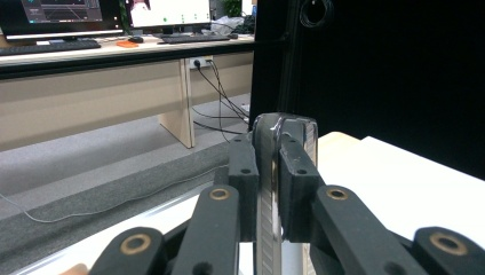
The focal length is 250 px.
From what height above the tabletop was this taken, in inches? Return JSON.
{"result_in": 13}
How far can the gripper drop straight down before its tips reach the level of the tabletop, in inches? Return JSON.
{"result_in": 11}
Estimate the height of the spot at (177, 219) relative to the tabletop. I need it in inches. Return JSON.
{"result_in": 0}
